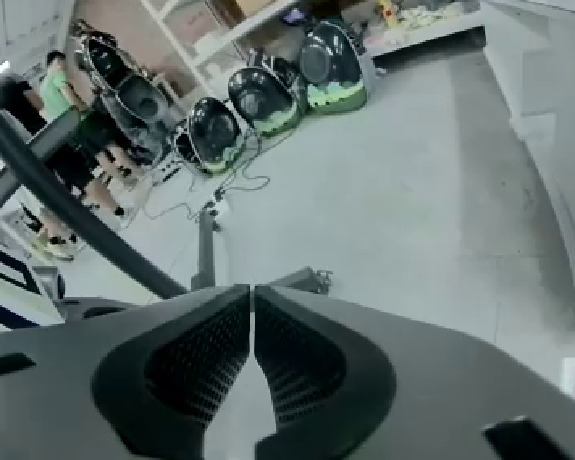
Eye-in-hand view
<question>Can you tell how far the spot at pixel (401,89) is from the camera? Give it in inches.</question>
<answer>Somewhere near 37.1 inches.</answer>
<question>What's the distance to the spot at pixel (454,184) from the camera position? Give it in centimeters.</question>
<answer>That's 56.9 centimeters.</answer>
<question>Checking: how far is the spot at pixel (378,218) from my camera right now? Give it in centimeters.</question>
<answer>Maybe 63.9 centimeters.</answer>
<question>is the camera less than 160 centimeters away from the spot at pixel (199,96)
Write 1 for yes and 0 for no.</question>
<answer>0</answer>
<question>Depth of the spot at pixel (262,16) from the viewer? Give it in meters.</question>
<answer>Its depth is about 0.961 meters.</answer>
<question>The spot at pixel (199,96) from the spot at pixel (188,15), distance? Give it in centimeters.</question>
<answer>I get 95.9 centimeters.</answer>
